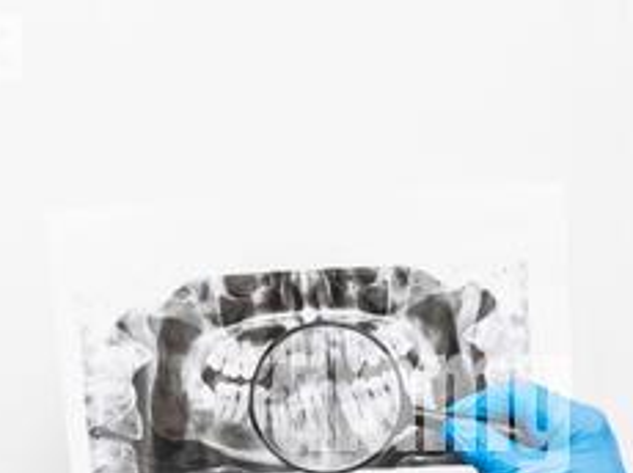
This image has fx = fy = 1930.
[request] What depth would a depth sensor at the camera report for the magnifying glass @ column 331, row 400 in mm?
[reply] The camera sees the magnifying glass @ column 331, row 400 at a depth of 1073 mm.
[request] how far away is the dental x-ray film @ column 295, row 364 from the camera in this shot
Use mm.
[reply] In camera coordinates, the dental x-ray film @ column 295, row 364 has a depth of 1071 mm.
[request] The magnifying glass @ column 331, row 400 to the dental x-ray film @ column 295, row 364, how far in mm?
[reply] As the crow flies, the magnifying glass @ column 331, row 400 to the dental x-ray film @ column 295, row 364 is 28 mm.
[request] The spot at column 623, row 358 to the spot at column 571, row 449, how far in mm?
[reply] The segment joining the spot at column 623, row 358 and the spot at column 571, row 449 has a length of 67 mm.
[request] What depth would a depth sensor at the camera report for the spot at column 623, row 358 in mm?
[reply] The distance between the lens and the spot at column 623, row 358 is 1116 mm.
[request] Give me the depth of the spot at column 571, row 449. Use mm.
[reply] Seen from the camera, the spot at column 571, row 449 lies at a depth of 1090 mm.
